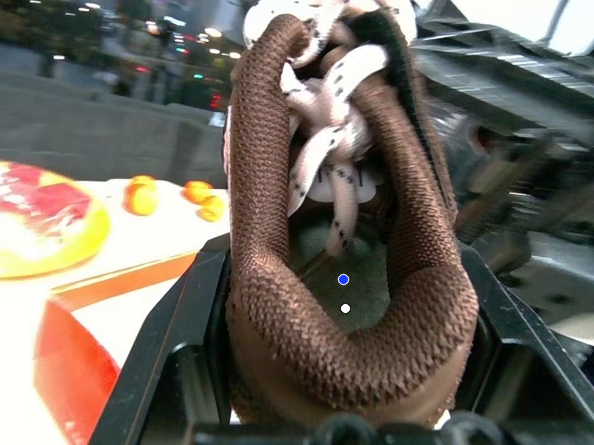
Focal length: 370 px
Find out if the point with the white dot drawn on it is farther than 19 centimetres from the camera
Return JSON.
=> {"answer": false}
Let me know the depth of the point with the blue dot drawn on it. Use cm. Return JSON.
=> {"answer_cm": 8.1}
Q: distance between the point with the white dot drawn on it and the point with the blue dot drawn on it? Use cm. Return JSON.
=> {"answer_cm": 0.6}
